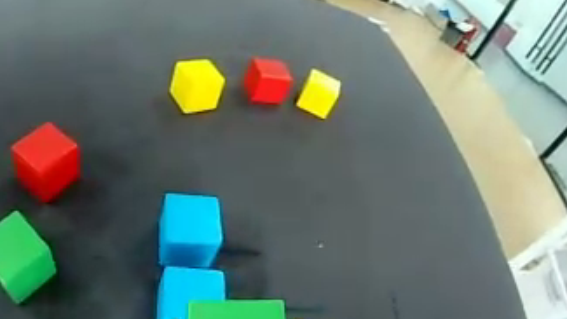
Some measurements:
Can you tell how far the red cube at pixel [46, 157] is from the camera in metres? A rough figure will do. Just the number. 0.19
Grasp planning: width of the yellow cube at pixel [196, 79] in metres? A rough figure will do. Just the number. 0.04
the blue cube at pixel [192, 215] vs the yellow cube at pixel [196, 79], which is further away yellow cube
